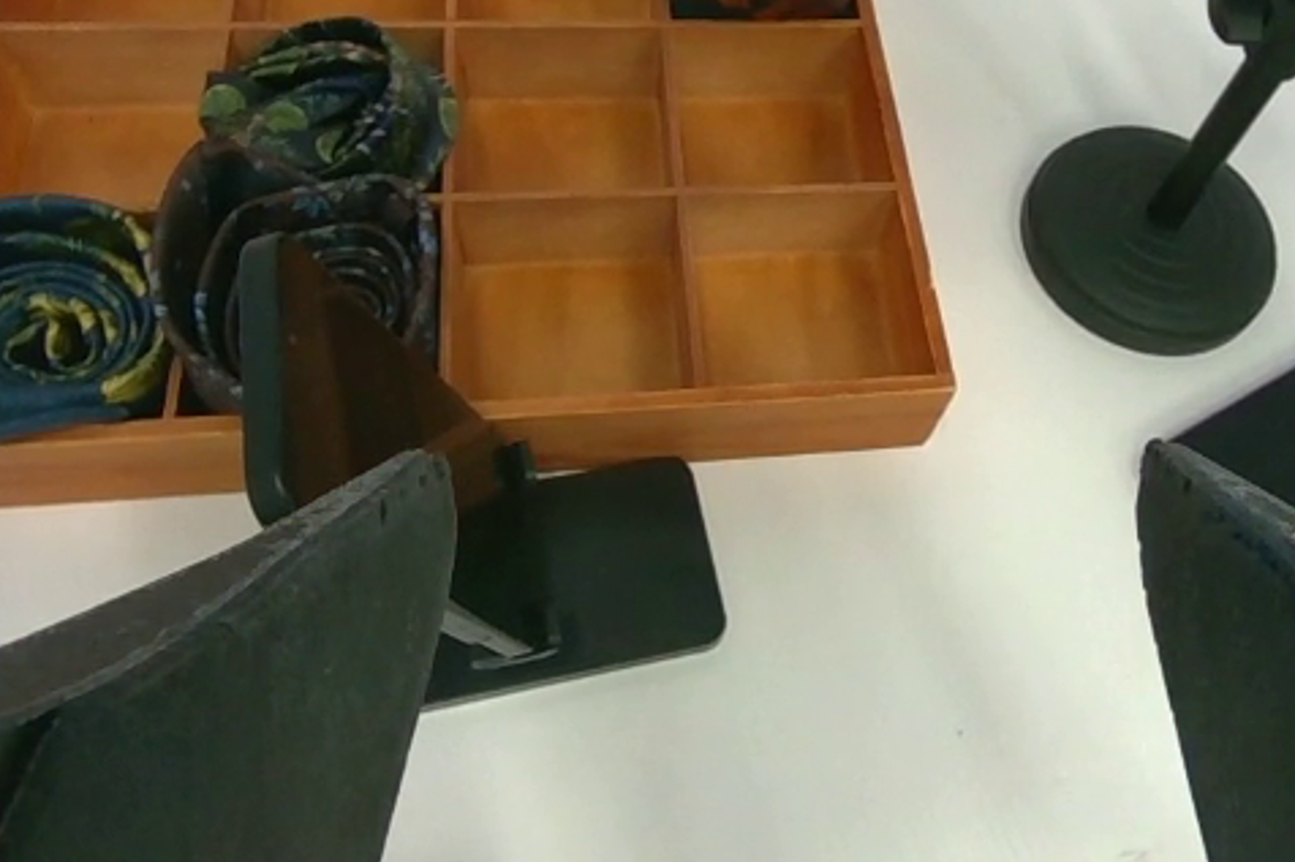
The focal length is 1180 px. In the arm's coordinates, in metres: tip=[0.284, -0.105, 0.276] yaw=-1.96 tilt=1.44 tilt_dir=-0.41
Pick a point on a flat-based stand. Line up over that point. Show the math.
Flat-based stand: pixel (561, 556)
Spot straight below the gripper: (694, 825)
Offset right in the picture ≈ -0.049 m
Offset up in the picture ≈ 0.084 m
Picture right, in the arm's axes = (cos(yaw), sin(yaw)) = (cos(-1.96), sin(-1.96)) = (-0.379, -0.925)
Picture up, in the arm's axes = (-sin(yaw), cos(yaw)) = (0.925, -0.379)
Move = offset right × picture right + offset up × picture up = -0.049 × (-0.379, -0.925) + 0.084 × (0.925, -0.379) = (0.096, 0.013) m
Target = tip + move = (0.284, -0.105) + (0.096, 0.013) = (0.380, -0.092) m
Distance to move = √(0.096² + 0.013²) = 0.097 m
Lined up before the move (within 0.02 m)? 0.097 ≥ 0.02, so no
